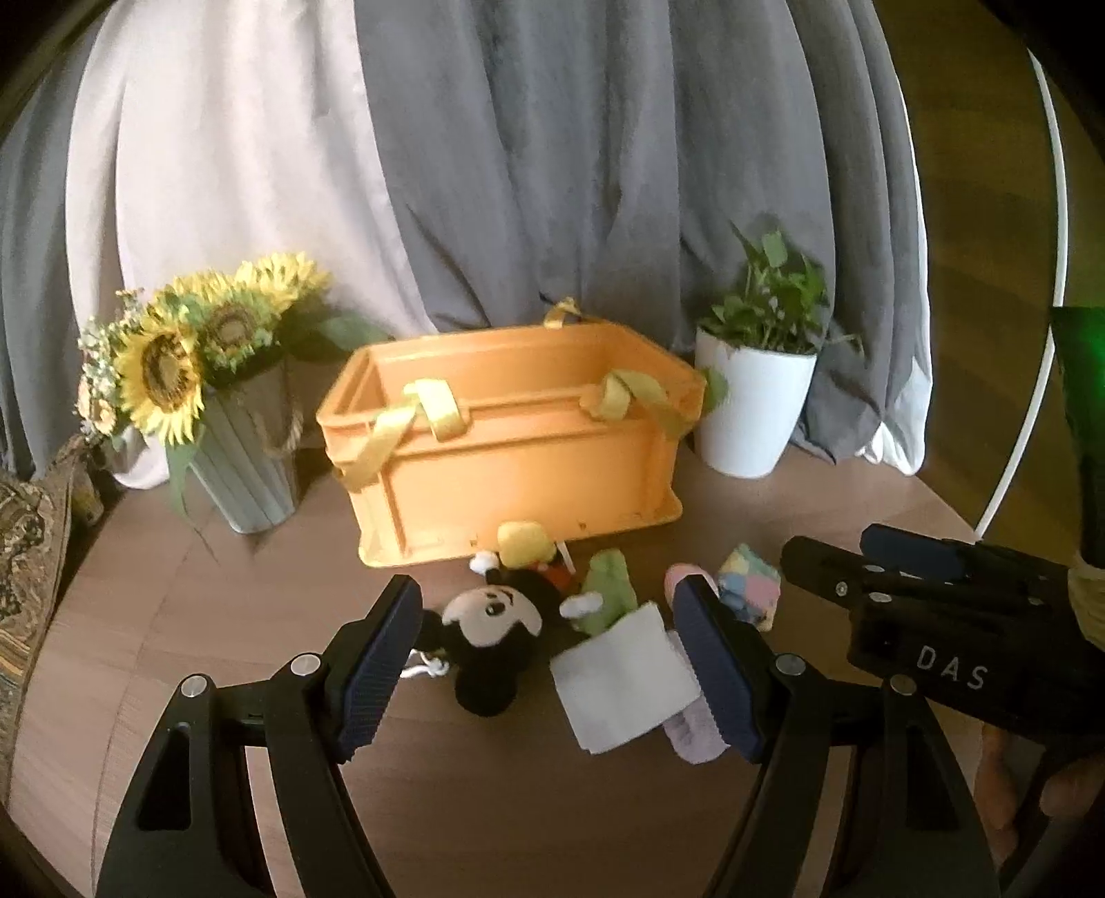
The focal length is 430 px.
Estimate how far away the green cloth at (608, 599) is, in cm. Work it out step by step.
True size: about 5.7 cm
Endpoints: (599, 634), (621, 552)
Size in the image = sqrt((621 - 599)^2 + (634 - 552)^2) = 85 px
Depth = focal length * true size / size in the image = 430 * 5.7 / 85 = 28.8 cm
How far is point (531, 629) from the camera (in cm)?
24.5
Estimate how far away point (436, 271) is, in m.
0.475
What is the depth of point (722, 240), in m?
0.443
